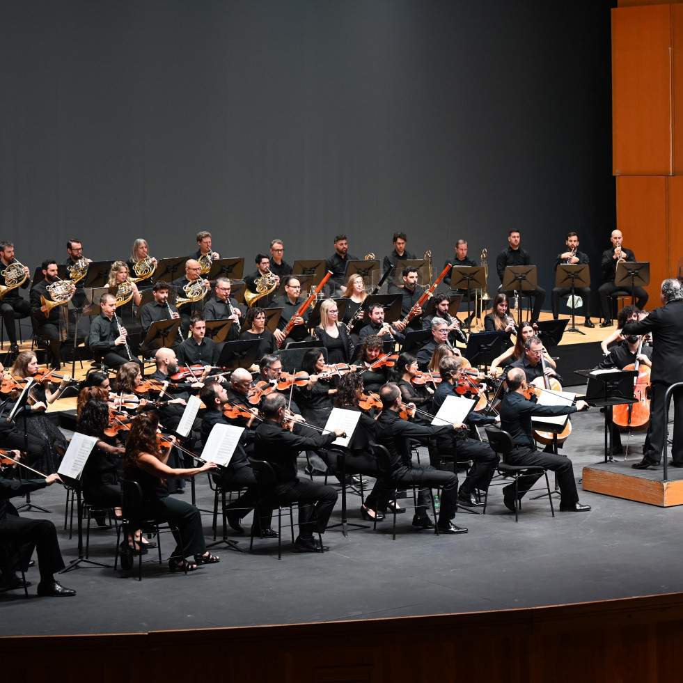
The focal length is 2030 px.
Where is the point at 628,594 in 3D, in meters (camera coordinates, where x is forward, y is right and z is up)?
(11.30, 1.60, -1.41)

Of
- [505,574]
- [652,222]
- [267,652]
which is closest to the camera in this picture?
[267,652]

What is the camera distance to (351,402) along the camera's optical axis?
1470cm

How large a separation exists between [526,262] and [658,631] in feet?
67.9

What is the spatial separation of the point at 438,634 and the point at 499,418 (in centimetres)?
931

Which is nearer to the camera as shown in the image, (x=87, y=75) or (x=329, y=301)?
(x=329, y=301)

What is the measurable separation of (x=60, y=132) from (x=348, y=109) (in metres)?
5.57

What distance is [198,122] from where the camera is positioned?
87.0 ft

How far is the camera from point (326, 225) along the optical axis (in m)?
28.8

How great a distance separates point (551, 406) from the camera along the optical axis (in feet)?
48.5

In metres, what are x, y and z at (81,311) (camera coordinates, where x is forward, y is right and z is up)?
(20.31, -2.60, 0.30)

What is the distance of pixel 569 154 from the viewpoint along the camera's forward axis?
32.8m

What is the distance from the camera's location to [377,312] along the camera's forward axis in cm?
1970

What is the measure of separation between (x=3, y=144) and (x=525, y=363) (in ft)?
29.6

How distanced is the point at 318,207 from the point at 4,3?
658cm

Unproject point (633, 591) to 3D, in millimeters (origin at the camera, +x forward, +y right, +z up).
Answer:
(11445, 1644, -1409)

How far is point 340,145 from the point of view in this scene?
94.4ft

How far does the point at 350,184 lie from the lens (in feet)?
95.4

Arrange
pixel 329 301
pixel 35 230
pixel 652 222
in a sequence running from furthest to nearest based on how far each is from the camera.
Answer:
pixel 652 222 > pixel 35 230 > pixel 329 301

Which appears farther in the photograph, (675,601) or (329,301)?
(329,301)

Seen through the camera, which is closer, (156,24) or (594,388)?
(594,388)

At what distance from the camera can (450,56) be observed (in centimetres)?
3052

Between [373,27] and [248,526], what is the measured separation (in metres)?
15.8
